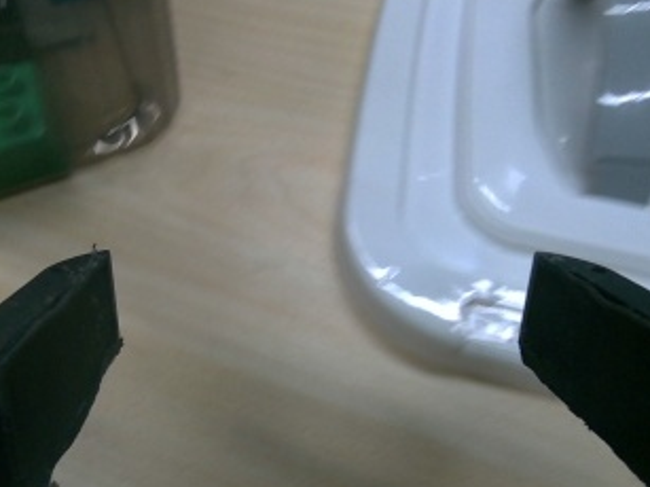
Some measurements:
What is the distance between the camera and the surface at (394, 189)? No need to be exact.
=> 14cm.
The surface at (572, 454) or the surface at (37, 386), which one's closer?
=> The surface at (37, 386).
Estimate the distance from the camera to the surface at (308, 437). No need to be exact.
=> 12cm.
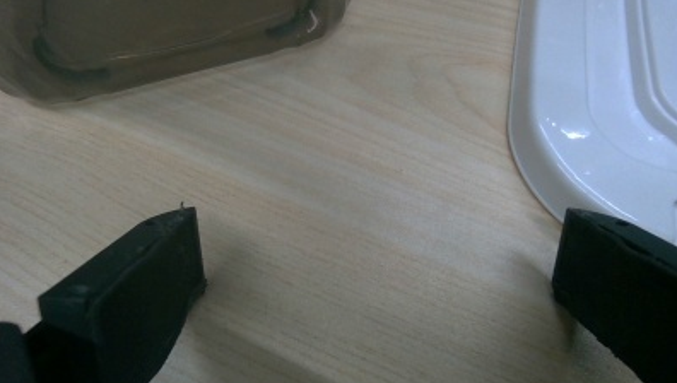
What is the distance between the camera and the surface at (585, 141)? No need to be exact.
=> 10cm.
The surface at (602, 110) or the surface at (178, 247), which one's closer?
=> The surface at (178, 247).
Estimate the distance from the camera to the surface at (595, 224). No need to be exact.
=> 7cm.
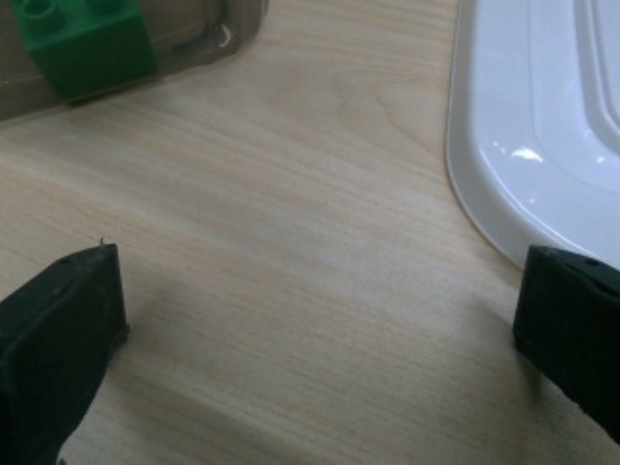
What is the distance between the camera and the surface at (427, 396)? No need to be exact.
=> 9cm.
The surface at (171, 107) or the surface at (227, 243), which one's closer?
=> The surface at (227, 243).
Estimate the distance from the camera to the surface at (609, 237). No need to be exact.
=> 10cm.
